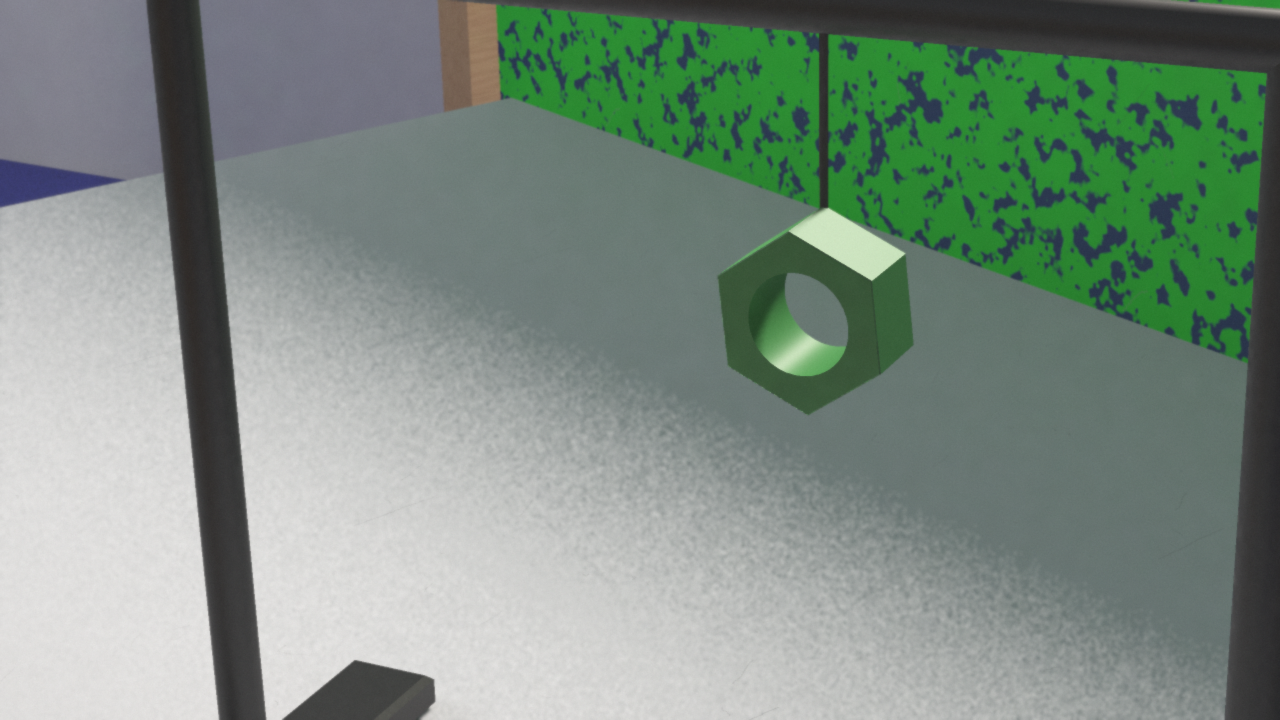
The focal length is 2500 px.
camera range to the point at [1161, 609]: 83.9 cm
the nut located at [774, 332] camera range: 58.3 cm
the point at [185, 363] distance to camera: 67.3 cm
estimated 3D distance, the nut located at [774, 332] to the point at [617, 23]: 79.5 cm
